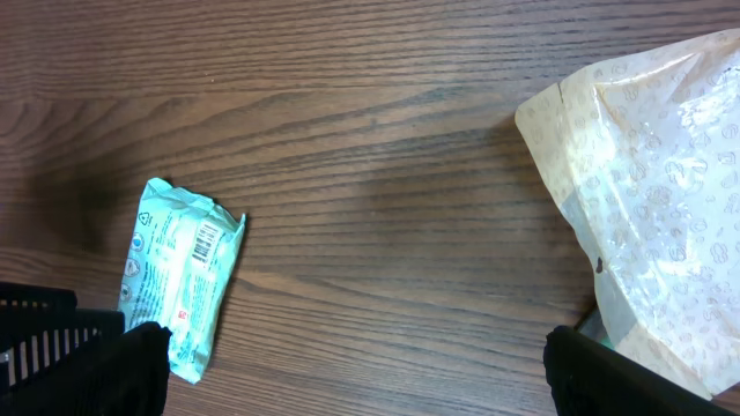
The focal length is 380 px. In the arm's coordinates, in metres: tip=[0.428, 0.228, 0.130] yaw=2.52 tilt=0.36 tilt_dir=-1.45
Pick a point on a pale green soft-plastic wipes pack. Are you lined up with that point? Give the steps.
Pale green soft-plastic wipes pack: pixel (186, 238)
Spot straight below the gripper: (424, 230)
Error right in the picture ≈ -0.159 m
Error up in the picture ≈ -0.013 m
Picture right, in the arm's axes = (cos(yaw), sin(yaw)) = (cos(2.52), sin(2.52)) = (-0.813, 0.582)
Picture up, in the arm's axes = (-sin(yaw), cos(yaw)) = (-0.582, -0.813)
Move = error right × picture right + error up × picture up = -0.159 × (-0.813, 0.582) + (-0.013) × (-0.582, -0.813) = (0.137, -0.082) m
Goal = tip + move = (0.428, 0.228) + (0.137, -0.082) = (0.565, 0.146) m
Length of the move = √(0.137² + (-0.082)²) = 0.160 m
Lined up (within 0.02 m)? 0.160 ≥ 0.02, so no
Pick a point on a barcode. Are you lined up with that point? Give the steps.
Barcode: pixel (209, 232)
Spot straight below the gripper: (424, 230)
Error right in the picture ≈ -0.143 m
Error up in the picture ≈ -0.009 m
Picture right, in the arm's axes = (cos(yaw), sin(yaw)) = (cos(2.52), sin(2.52)) = (-0.813, 0.582)
Picture up, in the arm's axes = (-sin(yaw), cos(yaw)) = (-0.582, -0.813)
Move = error right × picture right + error up × picture up = -0.143 × (-0.813, 0.582) + (-0.009) × (-0.582, -0.813) = (0.121, -0.076) m
Goal = tip + move = (0.428, 0.228) + (0.121, -0.076) = (0.549, 0.152) m
Length of the move = √(0.121² + (-0.076)²) = 0.143 m
Lined up (within 0.02 m)? 0.143 ≥ 0.02, so no
